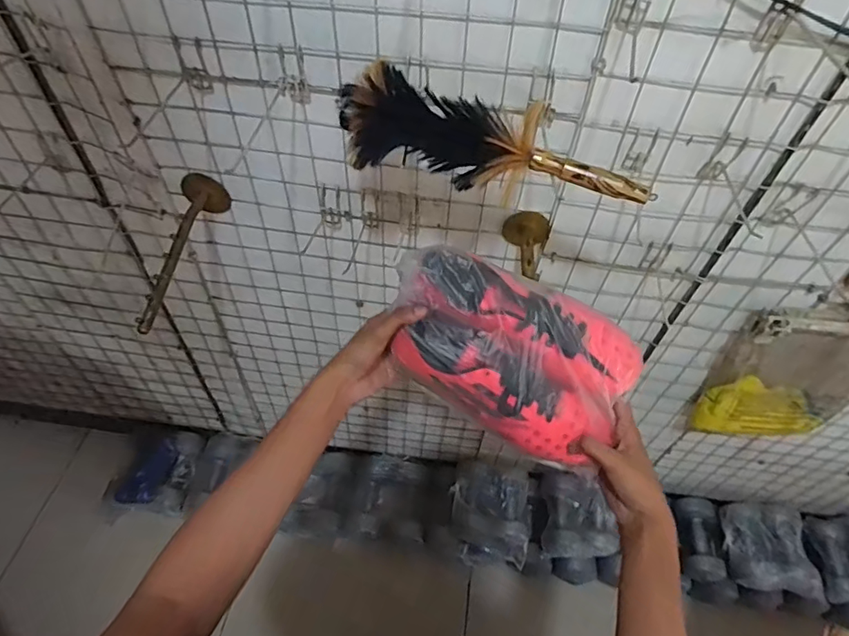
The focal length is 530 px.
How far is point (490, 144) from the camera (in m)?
0.50
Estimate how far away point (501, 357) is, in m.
0.51
